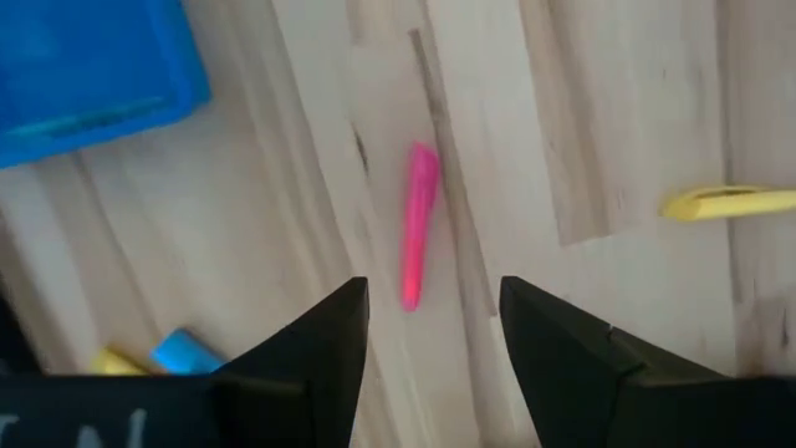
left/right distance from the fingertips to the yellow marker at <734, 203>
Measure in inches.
6.4 in right

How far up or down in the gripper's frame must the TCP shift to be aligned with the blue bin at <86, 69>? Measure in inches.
2.4 in up

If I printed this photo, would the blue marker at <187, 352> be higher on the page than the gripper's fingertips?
No

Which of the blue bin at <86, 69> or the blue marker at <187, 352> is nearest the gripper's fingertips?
The blue marker

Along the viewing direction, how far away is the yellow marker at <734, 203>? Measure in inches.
Approx. 8.2 in

